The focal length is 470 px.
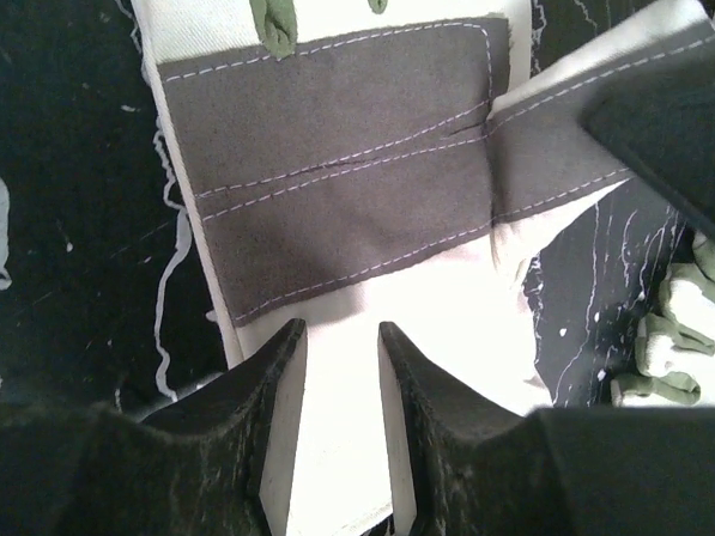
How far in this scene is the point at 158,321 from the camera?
129 mm

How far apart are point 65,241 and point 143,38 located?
0.05 m

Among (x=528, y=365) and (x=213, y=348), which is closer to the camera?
(x=213, y=348)

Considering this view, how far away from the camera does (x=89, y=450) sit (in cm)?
3.1

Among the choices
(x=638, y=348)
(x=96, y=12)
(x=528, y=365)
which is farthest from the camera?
(x=638, y=348)

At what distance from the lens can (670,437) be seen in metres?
0.03

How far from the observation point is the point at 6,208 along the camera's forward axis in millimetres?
106

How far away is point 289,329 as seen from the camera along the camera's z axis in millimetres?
132

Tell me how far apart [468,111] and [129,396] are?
0.14 metres

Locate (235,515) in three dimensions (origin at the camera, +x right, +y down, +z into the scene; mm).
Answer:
(-17, 34, 62)

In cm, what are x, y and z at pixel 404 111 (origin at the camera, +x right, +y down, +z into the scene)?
(1.5, -4.9, 14.8)

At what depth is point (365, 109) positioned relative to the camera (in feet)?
0.47

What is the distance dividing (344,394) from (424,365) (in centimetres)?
6.0

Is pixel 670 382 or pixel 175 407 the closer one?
pixel 175 407

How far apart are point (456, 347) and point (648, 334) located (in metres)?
0.13

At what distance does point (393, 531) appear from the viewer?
0.19m

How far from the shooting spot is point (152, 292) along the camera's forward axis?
0.417 ft

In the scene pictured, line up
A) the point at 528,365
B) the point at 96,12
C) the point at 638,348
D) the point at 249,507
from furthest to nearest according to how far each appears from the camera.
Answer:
the point at 638,348
the point at 528,365
the point at 96,12
the point at 249,507

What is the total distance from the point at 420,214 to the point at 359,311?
38 millimetres

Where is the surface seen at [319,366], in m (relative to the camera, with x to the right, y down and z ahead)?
(-0.012, 0.032, 0.151)

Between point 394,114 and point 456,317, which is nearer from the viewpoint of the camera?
point 394,114

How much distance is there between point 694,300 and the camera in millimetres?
263

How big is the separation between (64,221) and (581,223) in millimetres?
207
